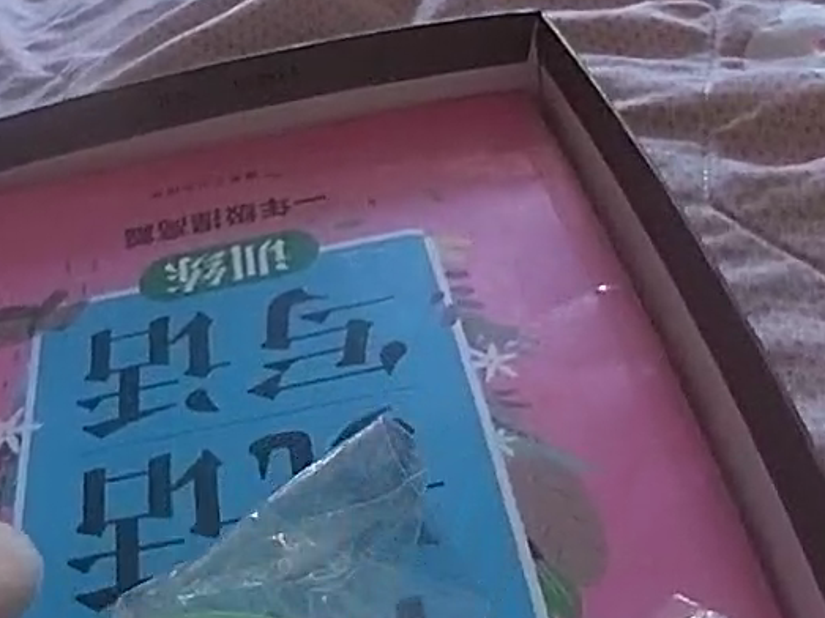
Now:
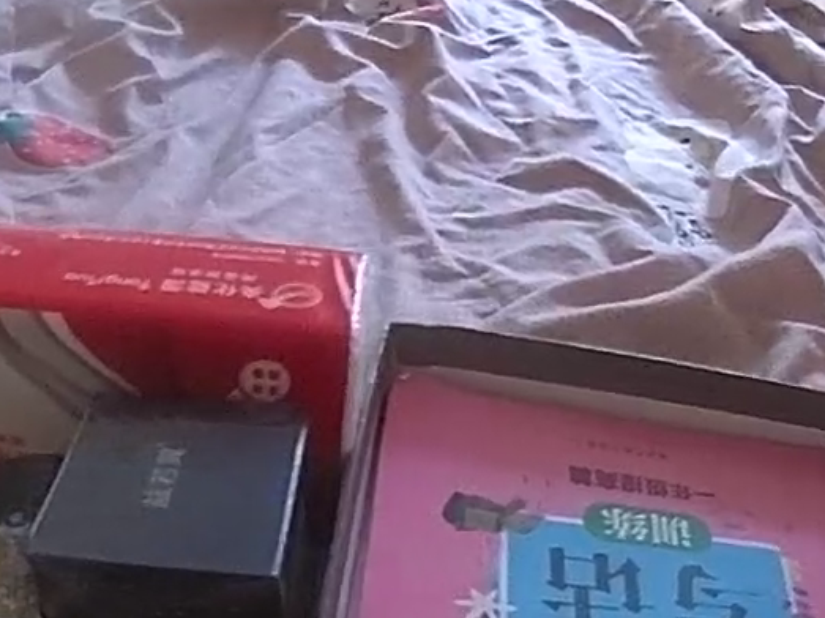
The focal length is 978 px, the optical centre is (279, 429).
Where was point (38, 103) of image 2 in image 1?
out of view
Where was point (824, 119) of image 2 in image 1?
out of view
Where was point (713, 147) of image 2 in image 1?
out of view
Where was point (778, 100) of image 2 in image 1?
out of view
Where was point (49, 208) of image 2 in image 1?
out of view
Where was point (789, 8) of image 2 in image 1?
out of view
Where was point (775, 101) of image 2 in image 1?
out of view
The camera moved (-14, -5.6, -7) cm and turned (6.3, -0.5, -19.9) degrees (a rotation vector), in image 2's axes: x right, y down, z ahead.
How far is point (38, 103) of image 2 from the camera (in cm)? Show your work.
Match in image 1: out of view, so can't triangulate
Depth by eye ~ 60.2 cm
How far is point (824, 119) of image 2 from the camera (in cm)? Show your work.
Match in image 1: out of view, so can't triangulate
Depth by eye ~ 60.7 cm
